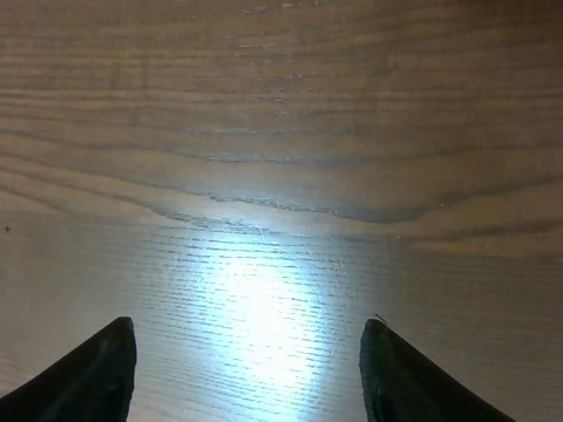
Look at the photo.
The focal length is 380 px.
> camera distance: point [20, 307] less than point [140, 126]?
no
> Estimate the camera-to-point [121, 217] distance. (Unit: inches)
10.4 inches
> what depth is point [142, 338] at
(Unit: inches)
11.5 inches
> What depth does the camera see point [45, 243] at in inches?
11.1 inches
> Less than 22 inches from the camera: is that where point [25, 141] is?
yes
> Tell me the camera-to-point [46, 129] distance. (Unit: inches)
10.0 inches
